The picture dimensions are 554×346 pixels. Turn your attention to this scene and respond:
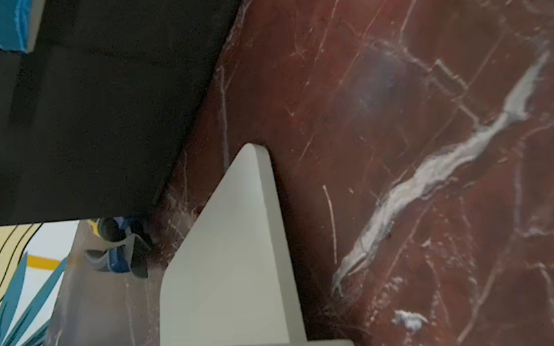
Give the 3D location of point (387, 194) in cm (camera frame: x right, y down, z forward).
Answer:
(4.7, 0.8, 17.7)

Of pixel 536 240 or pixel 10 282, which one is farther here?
pixel 10 282

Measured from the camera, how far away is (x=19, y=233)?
58.7cm

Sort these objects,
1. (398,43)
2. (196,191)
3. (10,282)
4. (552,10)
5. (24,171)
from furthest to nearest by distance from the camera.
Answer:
(10,282)
(196,191)
(24,171)
(398,43)
(552,10)

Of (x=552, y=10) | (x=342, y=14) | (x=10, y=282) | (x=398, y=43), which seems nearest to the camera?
(x=552, y=10)

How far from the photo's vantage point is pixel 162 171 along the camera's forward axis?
340mm

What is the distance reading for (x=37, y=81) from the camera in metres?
0.249

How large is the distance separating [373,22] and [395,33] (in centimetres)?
1.4

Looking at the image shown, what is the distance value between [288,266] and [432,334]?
0.236 feet

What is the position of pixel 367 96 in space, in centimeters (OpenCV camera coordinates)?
(4.1, -3.2, 18.8)

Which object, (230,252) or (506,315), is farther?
(230,252)

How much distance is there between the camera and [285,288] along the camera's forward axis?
0.198 m

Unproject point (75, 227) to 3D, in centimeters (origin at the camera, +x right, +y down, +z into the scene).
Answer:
(-23.9, 5.9, 61.2)

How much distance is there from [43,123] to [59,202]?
66mm

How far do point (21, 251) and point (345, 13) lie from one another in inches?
21.34

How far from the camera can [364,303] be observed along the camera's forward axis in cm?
18.6

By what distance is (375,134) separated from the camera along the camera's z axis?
0.183 m

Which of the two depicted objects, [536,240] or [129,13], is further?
[129,13]

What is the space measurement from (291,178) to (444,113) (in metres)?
0.097

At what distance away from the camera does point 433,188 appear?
0.158m

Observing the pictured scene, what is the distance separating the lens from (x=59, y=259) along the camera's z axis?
24.99 inches

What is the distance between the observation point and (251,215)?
23.3cm

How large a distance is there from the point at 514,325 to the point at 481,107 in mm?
68
